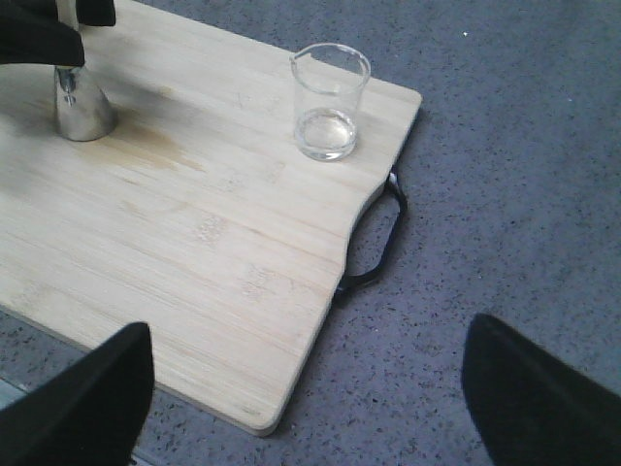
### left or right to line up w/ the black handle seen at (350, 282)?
right

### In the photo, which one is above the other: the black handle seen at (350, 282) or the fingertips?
the black handle seen at (350, 282)

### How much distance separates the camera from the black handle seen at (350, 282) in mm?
277

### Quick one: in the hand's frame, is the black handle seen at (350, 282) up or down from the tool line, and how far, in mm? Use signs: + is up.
-59

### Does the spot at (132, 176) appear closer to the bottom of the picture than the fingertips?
no

